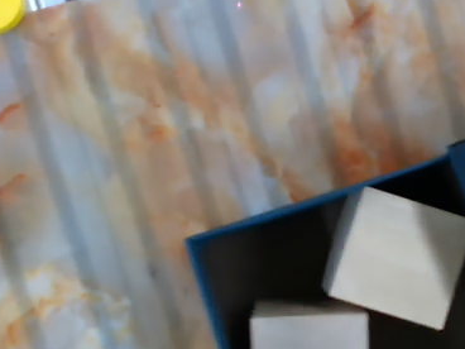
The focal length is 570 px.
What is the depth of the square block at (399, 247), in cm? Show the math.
Actual span ≈ 5.9 cm
Edges: (379, 312), (414, 201)
Apparent span = √((414 - 379)² + (312 - 201)²) = 116 px
Distance from the camera = focal length × actual span / apparent span = 570 × 5.9 / 116 = 29.0 cm
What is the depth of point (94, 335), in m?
0.344
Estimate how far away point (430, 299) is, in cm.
29.1
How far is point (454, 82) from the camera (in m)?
0.348
